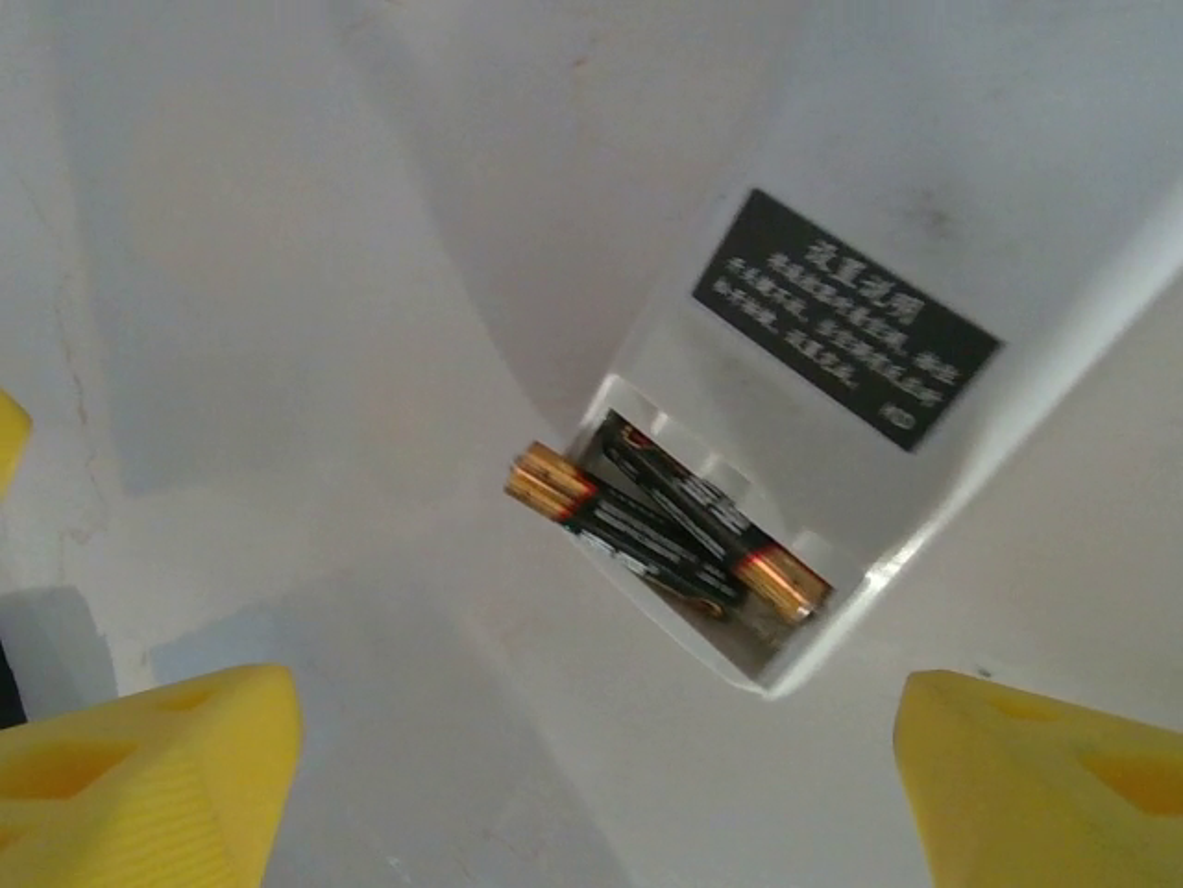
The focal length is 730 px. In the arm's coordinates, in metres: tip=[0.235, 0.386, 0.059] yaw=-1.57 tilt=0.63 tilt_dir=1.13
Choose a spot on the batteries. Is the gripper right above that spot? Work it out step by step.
Batteries: at (666, 528)
Going straight down, the gripper lands at: (693, 623)
Offset right in the picture ≈ -0.005 m
Offset up in the picture ≈ 0.016 m
Picture right, in the arm's axes = (cos(yaw), sin(yaw)) = (cos(-1.57), sin(-1.57)) = (0.001, -1.000)
Picture up, in the arm's axes = (-sin(yaw), cos(yaw)) = (1.000, 0.001)
Move = offset right × picture right + offset up × picture up = -0.005 × (0.001, -1.000) + 0.016 × (1.000, 0.001) = (0.016, 0.005) m
New position = tip + move = (0.235, 0.386) + (0.016, 0.005) = (0.251, 0.391) m
Length of the move = √(0.016² + 0.005²) = 0.017 m
Lined up (within 0.02 m)? 0.017 < 0.02, so yes
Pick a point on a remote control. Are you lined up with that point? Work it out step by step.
Remote control: at (962, 167)
Going straight down, the gripper lands at: (693, 623)
Offset right in the picture ≈ 0.032 m
Offset up in the picture ≈ 0.067 m
Picture right, in the arm's axes = (cos(yaw), sin(yaw)) = (cos(-1.57), sin(-1.57)) = (0.001, -1.000)
Picture up, in the arm's axes = (-sin(yaw), cos(yaw)) = (1.000, 0.001)
Move = offset right × picture right + offset up × picture up = 0.032 × (0.001, -1.000) + 0.067 × (1.000, 0.001) = (0.067, -0.032) m
New position = tip + move = (0.235, 0.386) + (0.067, -0.032) = (0.302, 0.354) m
Length of the move = √(0.067² + (-0.032)²) = 0.074 m
Lined up (within 0.02 m)? 0.074 ≥ 0.02, so no
